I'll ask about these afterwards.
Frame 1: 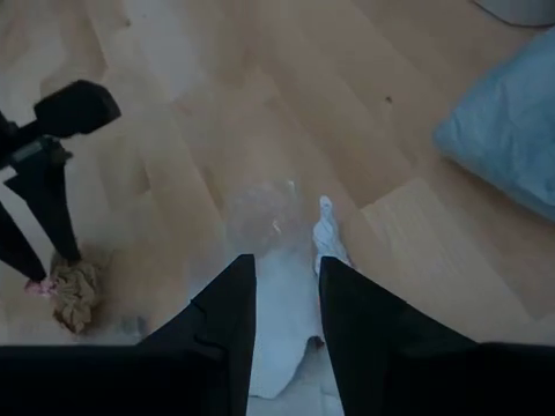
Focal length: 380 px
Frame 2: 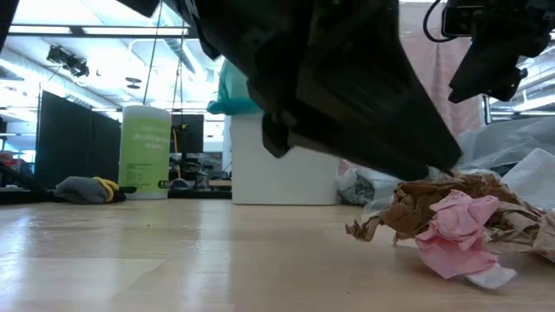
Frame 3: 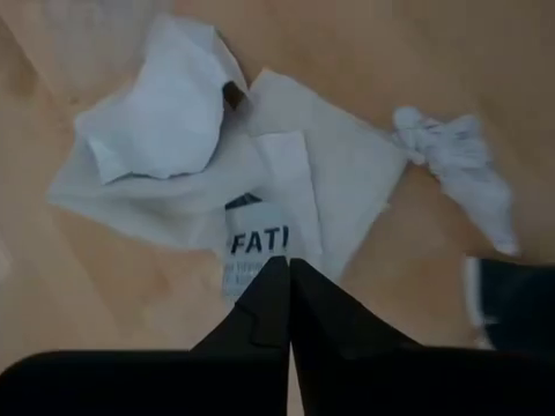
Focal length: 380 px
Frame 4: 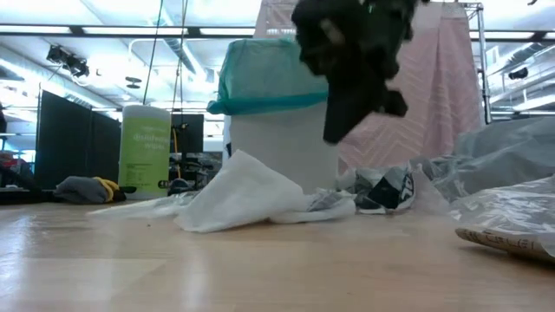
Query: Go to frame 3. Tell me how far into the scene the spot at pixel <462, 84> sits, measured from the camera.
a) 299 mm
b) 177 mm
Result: b
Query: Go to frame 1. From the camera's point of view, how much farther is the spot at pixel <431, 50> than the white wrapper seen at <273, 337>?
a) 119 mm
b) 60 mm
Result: b
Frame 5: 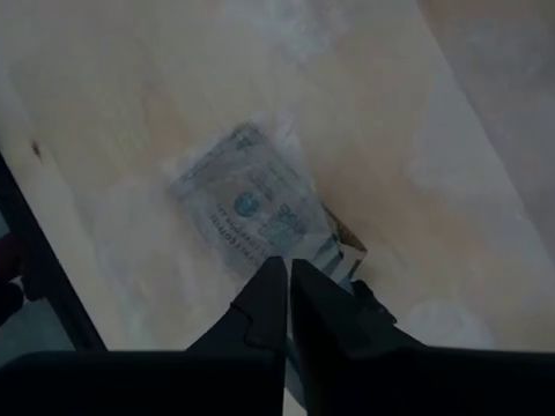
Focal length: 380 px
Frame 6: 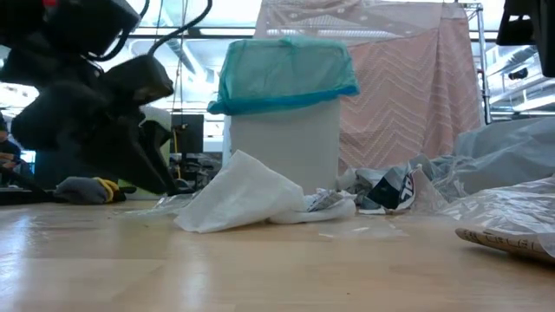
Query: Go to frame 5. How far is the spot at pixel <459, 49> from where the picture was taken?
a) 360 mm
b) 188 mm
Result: b
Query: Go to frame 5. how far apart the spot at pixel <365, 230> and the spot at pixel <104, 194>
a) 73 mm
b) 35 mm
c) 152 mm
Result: c
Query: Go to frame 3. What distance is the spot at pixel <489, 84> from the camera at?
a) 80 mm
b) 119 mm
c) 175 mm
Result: c
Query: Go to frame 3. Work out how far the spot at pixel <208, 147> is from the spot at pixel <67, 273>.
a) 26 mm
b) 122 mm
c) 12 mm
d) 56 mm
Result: b
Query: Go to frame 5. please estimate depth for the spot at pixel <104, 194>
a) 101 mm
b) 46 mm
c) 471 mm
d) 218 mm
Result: d
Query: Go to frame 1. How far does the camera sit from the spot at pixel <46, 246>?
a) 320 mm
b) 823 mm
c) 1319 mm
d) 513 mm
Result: a
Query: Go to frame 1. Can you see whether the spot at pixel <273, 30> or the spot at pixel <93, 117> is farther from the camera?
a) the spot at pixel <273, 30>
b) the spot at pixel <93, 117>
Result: a
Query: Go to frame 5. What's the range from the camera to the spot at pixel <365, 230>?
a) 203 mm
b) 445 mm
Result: a
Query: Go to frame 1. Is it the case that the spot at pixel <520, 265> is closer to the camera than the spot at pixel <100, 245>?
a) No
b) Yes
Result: b
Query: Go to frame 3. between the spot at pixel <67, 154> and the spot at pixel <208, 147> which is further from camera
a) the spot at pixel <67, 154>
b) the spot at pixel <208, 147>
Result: a
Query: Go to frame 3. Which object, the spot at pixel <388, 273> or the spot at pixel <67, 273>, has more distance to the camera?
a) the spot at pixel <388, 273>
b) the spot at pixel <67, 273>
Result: b
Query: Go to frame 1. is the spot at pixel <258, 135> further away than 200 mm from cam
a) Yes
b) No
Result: a
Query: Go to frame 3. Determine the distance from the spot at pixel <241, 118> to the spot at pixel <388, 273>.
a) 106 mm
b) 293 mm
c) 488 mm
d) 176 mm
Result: a
